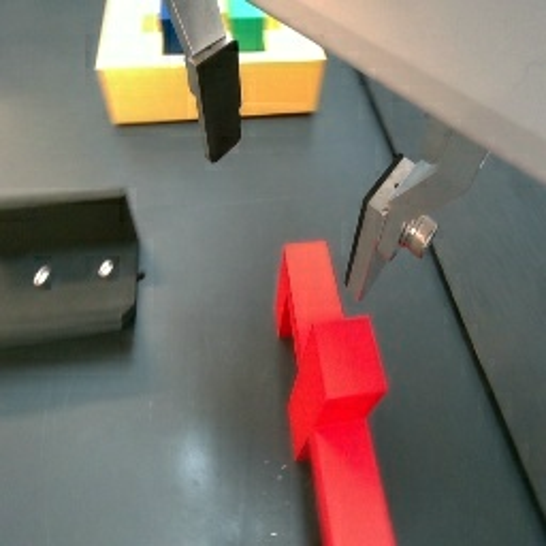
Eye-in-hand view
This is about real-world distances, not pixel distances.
Q: what is distance between the spot at pixel (26, 483) and the spot at pixel (79, 487)
A: My estimate is 3 centimetres.
Q: For this image, determine the depth of the spot at pixel (280, 47).
A: 36 centimetres or so.
Q: ok so the spot at pixel (421, 39) and the spot at pixel (288, 350), which one is further away from the camera in this shot
A: The spot at pixel (288, 350) lies farther out.
Q: What is the true 3D distance from the spot at pixel (288, 350) to the spot at pixel (280, 47)?
A: approx 25 centimetres
